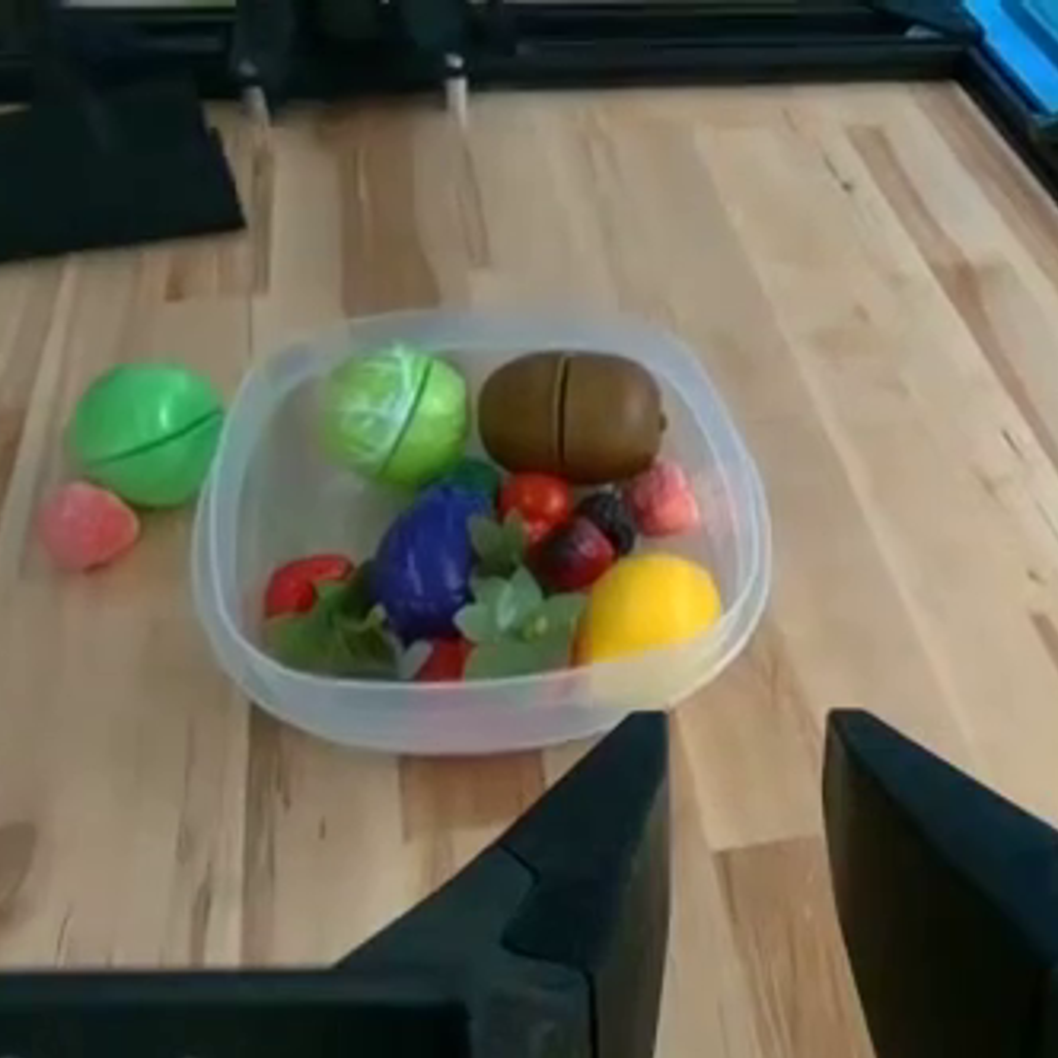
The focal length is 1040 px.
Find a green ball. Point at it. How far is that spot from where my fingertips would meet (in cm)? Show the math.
Where the fingertips would meet: at (762, 757), depth ≈ 10.9 cm
Green ball: at (144, 422), depth ≈ 34.1 cm
Forward = object depth − fingertip depth = 34.1 − 10.9 = 23.2 cm
Right of the fingertips ≈ -18.1 cm
Down from the fingertips ≈ -7.1 cm
Distance = √(forward² + right² + down²) = √(23.2² + (-18.1)² + (-7.1)²) = 30.3 cm
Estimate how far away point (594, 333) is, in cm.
37.2
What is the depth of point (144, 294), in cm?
44.7
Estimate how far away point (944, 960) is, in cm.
7.2
